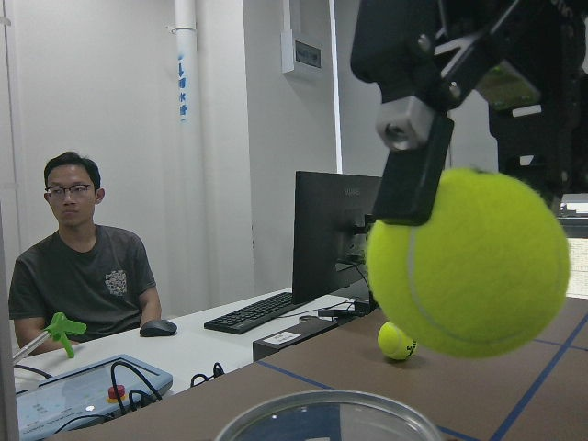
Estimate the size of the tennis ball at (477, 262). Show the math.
Actual size: about 6.8 cm
Edge pixels: (395, 324), (549, 210)
Size in pixels = sqrt((549 - 395)^2 + (324 - 210)^2) = 192 px
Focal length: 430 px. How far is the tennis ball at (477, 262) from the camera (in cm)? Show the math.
Distance from the camera = focal length * actual size / size in pixels = 430 * 6.8 / 192 = 15.2 cm
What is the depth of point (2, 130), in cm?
203.7
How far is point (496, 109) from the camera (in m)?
0.205
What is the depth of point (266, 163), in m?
2.459
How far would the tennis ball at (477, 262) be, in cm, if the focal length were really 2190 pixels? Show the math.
Distance from the camera = focal length * actual size / size in pixels = 2190 * 6.8 / 192 = 77.6 cm
